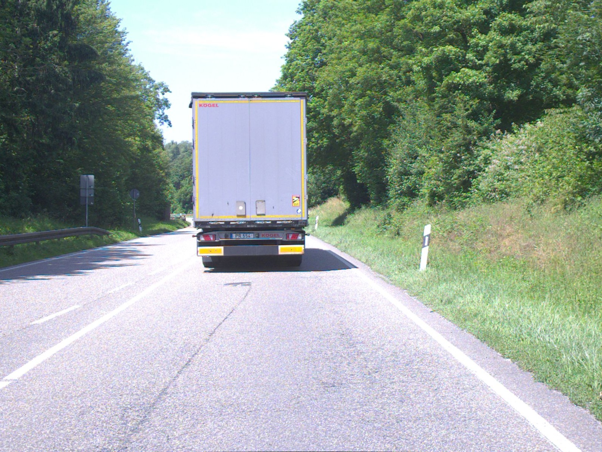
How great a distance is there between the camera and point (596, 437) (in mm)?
8554

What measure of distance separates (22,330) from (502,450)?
899cm

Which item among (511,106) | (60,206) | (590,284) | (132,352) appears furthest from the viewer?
(60,206)

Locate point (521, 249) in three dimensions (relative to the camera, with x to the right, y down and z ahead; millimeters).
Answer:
(5207, 561, 30393)

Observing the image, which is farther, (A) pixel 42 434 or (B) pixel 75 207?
(B) pixel 75 207

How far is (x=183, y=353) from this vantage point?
43.6 feet

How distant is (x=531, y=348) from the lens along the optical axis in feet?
43.9

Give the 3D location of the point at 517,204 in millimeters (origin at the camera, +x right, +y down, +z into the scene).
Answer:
(6635, -640, 39378)

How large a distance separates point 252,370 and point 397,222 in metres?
51.2

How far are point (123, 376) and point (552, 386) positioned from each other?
3734 millimetres

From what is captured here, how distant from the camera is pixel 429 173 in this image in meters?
60.5

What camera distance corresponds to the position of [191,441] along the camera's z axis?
836 centimetres

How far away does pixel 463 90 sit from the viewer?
49.5m

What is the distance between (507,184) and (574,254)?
55.3 ft

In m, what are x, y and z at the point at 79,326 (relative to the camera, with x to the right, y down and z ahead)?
(-2.78, 1.25, 16.16)

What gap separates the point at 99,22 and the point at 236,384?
67199mm

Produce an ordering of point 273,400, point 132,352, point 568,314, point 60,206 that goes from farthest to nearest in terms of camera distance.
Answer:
point 60,206, point 568,314, point 132,352, point 273,400

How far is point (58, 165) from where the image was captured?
220 feet

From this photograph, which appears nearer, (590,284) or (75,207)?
(590,284)

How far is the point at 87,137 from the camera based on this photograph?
66.7m

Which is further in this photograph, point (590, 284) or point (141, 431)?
point (590, 284)

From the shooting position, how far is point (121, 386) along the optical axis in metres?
10.8

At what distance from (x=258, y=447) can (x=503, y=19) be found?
44396 millimetres
